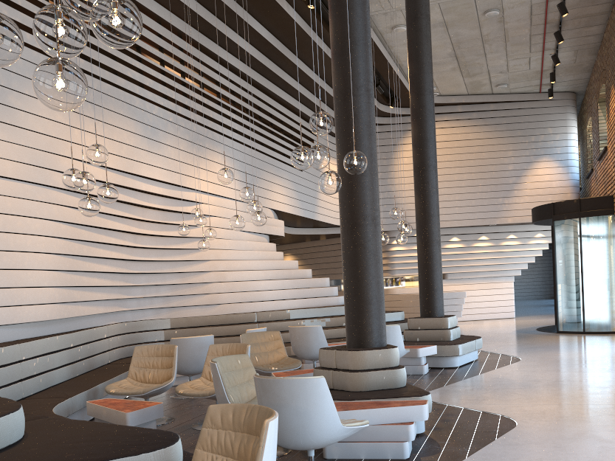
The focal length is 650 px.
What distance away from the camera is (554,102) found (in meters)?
17.9

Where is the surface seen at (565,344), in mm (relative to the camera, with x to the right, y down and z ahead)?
(4595, 2026, 11319)

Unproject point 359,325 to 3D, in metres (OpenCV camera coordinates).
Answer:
(0.47, 0.86, 5.81)

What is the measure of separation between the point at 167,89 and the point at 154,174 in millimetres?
1371

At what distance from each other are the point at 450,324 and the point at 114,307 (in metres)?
4.94

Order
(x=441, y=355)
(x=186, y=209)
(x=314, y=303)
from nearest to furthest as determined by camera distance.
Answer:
(x=441, y=355), (x=186, y=209), (x=314, y=303)

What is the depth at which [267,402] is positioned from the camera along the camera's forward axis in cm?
391

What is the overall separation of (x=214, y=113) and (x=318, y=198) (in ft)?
18.1

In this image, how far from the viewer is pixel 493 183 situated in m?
17.9

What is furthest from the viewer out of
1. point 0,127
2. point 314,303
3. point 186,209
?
point 314,303

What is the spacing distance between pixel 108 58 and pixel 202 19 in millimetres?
2344

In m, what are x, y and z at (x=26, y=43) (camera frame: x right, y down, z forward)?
(-2.91, -1.92, 7.12)

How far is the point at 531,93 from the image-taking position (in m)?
17.9

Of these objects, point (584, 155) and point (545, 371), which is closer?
point (545, 371)

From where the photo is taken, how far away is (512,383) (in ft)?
24.8

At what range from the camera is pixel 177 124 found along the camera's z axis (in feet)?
32.6

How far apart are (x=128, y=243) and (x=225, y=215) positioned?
2.45 meters

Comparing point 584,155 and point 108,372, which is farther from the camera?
point 584,155

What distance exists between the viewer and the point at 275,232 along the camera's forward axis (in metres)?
13.0

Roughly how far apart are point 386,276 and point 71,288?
40.3 ft

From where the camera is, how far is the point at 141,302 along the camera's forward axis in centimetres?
995

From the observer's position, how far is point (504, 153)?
17914 mm
